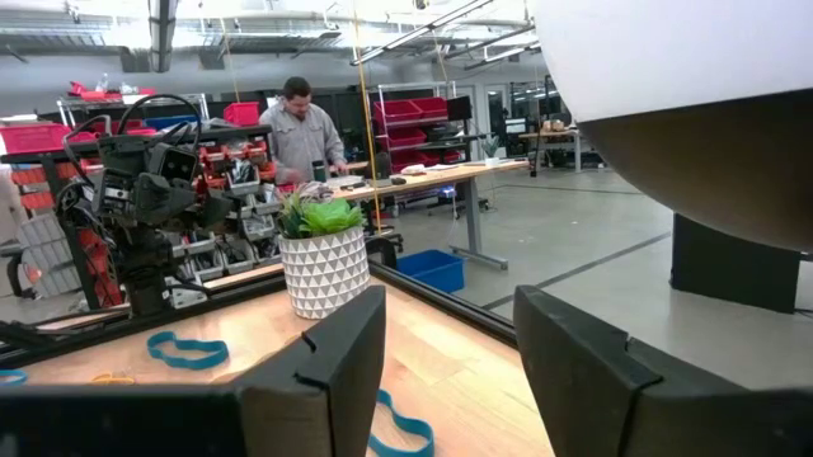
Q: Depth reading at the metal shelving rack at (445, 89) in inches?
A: 210.3 in
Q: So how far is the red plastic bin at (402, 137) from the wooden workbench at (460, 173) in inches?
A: 81.0 in
